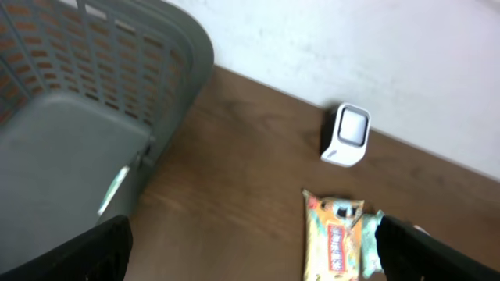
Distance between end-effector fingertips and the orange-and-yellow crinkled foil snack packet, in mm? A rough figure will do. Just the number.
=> 446
